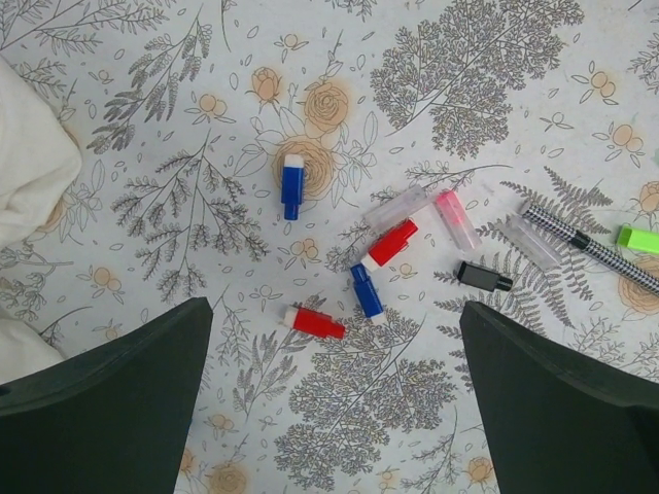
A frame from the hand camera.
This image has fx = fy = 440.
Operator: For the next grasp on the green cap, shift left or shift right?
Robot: right
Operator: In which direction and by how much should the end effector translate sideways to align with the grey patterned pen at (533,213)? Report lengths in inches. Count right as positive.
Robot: 4.8
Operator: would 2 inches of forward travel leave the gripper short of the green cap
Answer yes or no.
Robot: yes
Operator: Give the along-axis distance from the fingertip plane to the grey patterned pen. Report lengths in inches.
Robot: 4.6
